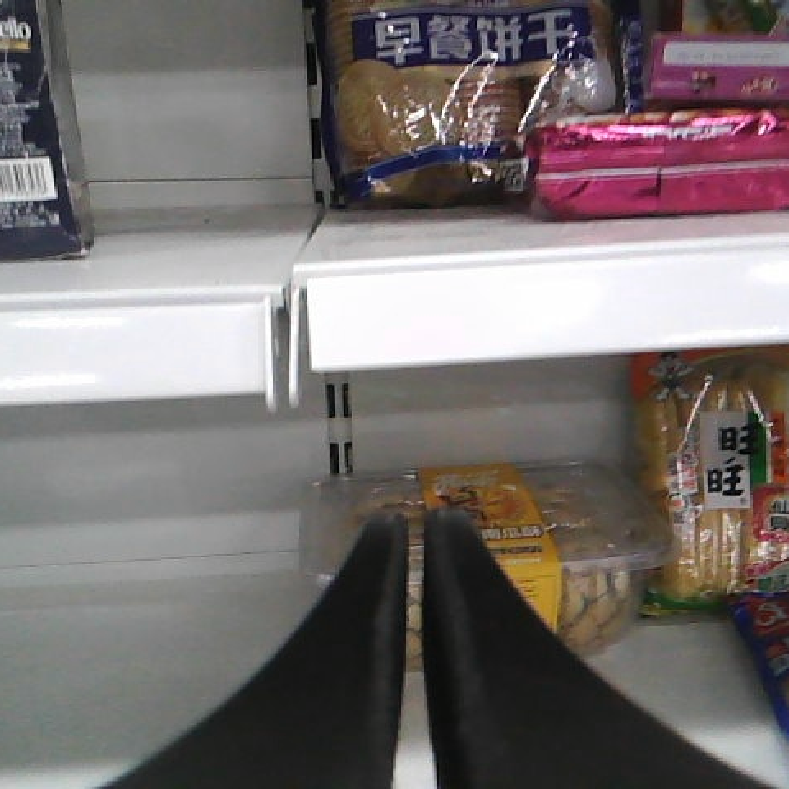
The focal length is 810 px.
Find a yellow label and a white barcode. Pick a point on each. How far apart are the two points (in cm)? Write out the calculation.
Yellow label: pixel (493, 493), depth ≈ 57.3 cm
White barcode: pixel (0, 179), depth ≈ 30.8 cm
Difference in the image plane ≈ 26.6 cm
Depth difference = 57.3 - 30.8 = 26.5 cm
Distance = sqrt(difference in the image plane^2 + depth difference^2) = sqrt(26.6^2 + 26.5^2) = 37.5 cm
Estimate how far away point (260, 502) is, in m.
0.65
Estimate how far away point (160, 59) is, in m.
0.55
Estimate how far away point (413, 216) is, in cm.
42.7
